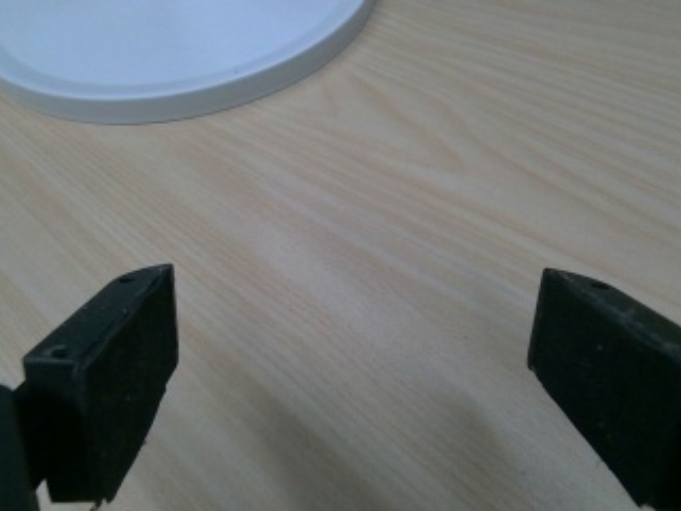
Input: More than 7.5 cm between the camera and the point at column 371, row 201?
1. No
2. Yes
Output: 2
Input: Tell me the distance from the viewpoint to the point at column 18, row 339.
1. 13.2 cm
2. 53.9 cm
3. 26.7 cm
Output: 1
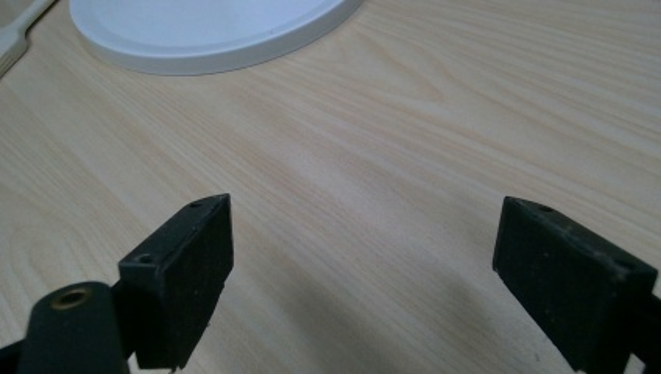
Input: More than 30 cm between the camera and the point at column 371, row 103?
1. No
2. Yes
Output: 1
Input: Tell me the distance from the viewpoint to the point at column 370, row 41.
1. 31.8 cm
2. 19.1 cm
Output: 2
